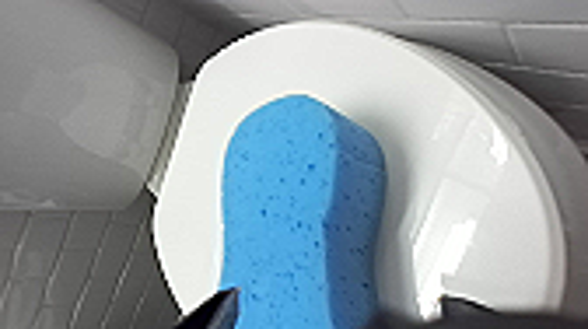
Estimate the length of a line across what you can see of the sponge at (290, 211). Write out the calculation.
Physical span ≈ 10.9 cm
Opposite edges: (224, 210), (378, 214)
Span in the image = √((378 - 224)² + (214 - 210)²) = 154 px
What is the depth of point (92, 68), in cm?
44.7
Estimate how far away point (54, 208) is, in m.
0.55
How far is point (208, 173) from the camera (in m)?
0.44
